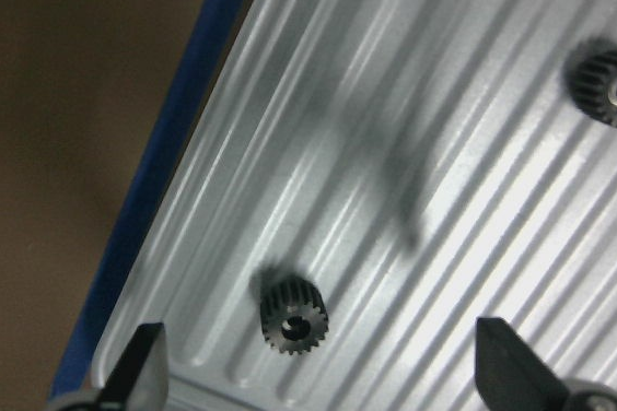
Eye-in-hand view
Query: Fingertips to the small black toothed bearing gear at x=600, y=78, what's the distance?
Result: ~4.4 in.
